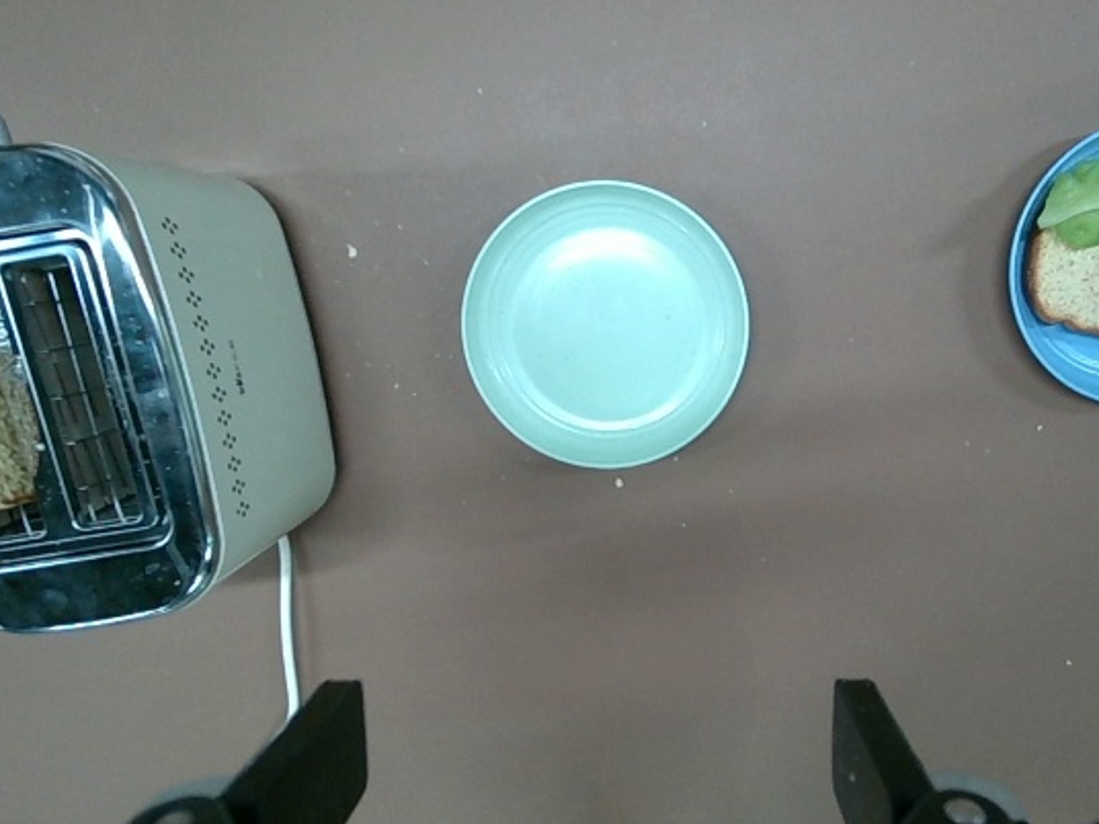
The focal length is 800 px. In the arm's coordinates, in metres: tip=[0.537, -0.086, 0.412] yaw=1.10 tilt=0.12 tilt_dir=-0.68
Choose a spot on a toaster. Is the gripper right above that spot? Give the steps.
Toaster: pixel (150, 324)
Going straight down, the gripper lands at: (651, 367)
Offset right in the image ≈ -0.244 m
Offset up in the image ≈ 0.056 m
Image right, in the arm's axes = (cos(yaw), sin(yaw)) = (cos(1.10), sin(1.10)) = (0.454, 0.891)
Image up, in the arm's axes = (-sin(yaw), cos(yaw)) = (-0.891, 0.454)
Move = offset right * image right + offset up * image up = -0.244 * (0.454, 0.891) + 0.056 * (-0.891, 0.454) = (-0.161, -0.192) m
New position = tip + move = (0.537, -0.086) + (-0.161, -0.192) = (0.376, -0.278) m
Distance to move = sqrt((-0.161)^2 + (-0.192)^2) = 0.251 m
Lined up (within 0.02 m)? 0.251 >= 0.02, so no
